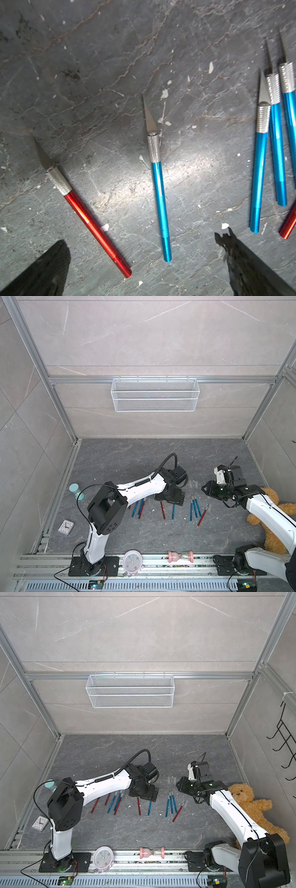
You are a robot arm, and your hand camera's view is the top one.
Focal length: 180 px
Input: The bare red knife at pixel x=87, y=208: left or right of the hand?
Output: The bare red knife at pixel x=87, y=208 lies to the gripper's left.
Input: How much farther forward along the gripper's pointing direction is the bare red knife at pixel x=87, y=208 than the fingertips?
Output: The approach depth from the fingertips to the bare red knife at pixel x=87, y=208 is about 0.045 metres.
